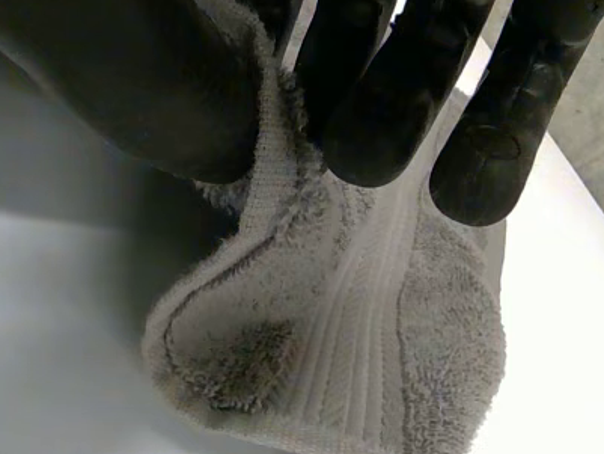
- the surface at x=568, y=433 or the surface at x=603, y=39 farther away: The surface at x=603, y=39
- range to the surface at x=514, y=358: 41.5 centimetres
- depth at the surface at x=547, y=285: 48.5 centimetres
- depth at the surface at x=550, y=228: 53.6 centimetres
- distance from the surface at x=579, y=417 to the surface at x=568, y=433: 2.2 centimetres
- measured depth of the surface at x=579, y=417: 42.3 centimetres
